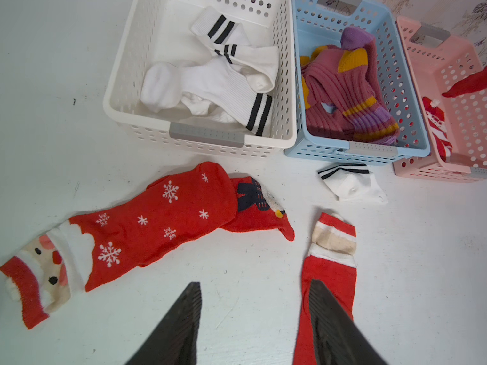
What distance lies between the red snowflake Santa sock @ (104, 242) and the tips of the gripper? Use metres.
0.22 m
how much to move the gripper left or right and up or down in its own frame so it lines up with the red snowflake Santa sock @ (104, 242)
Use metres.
0.17 m left; 0.09 m down
